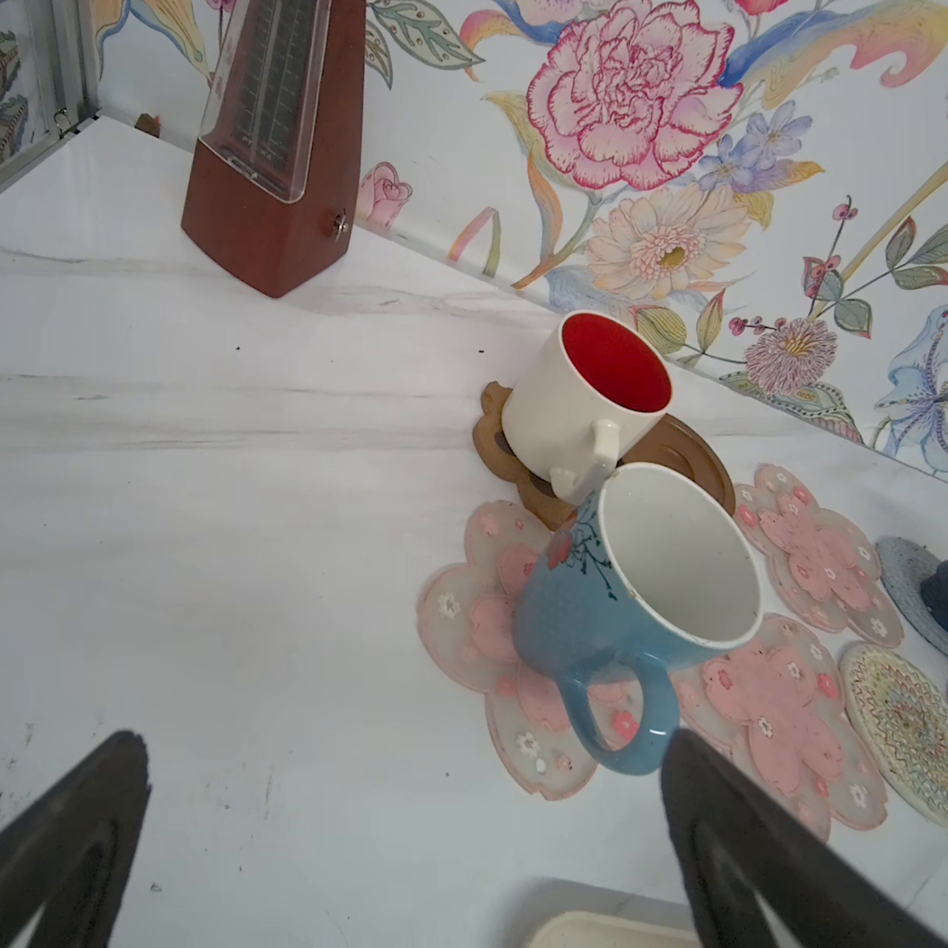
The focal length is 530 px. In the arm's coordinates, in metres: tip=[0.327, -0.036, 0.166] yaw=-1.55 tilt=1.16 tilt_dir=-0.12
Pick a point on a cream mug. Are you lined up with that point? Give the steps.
Cream mug: at (588, 400)
Going straight down, the gripper lands at: (273, 851)
Offset right in the picture ~ 0.139 m
Offset up in the picture ~ 0.196 m
Picture right, in the arm's axes = (cos(yaw), sin(yaw)) = (cos(-1.55), sin(-1.55)) = (0.021, -1.000)
Picture up, in the arm's axes = (-sin(yaw), cos(yaw)) = (1.000, 0.021)
Move = offset right * picture right + offset up * picture up = 0.139 * (0.021, -1.000) + 0.196 * (1.000, 0.021) = (0.199, -0.135) m
Target = tip + move = (0.327, -0.036) + (0.199, -0.135) = (0.526, -0.171) m
Distance to move = sqrt(0.199**2 + (-0.135)**2) = 0.240 m
Lined up (within 0.02 m)? 0.240 >= 0.02, so no
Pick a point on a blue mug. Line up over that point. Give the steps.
Blue mug: at (683, 590)
Going straight down, the gripper lands at: (273, 851)
Offset right in the picture ~ 0.172 m
Offset up in the picture ~ 0.094 m
Picture right, in the arm's axes = (cos(yaw), sin(yaw)) = (cos(-1.55), sin(-1.55)) = (0.021, -1.000)
Picture up, in the arm's axes = (-sin(yaw), cos(yaw)) = (1.000, 0.021)
Move = offset right * picture right + offset up * picture up = 0.172 * (0.021, -1.000) + 0.094 * (1.000, 0.021) = (0.098, -0.170) m
Target = tip + move = (0.327, -0.036) + (0.098, -0.170) = (0.425, -0.206) m
Distance to move = sqrt(0.098**2 + (-0.170)**2) = 0.196 m
Already lined up (within 0.02 m)? 0.196 >= 0.02, so no
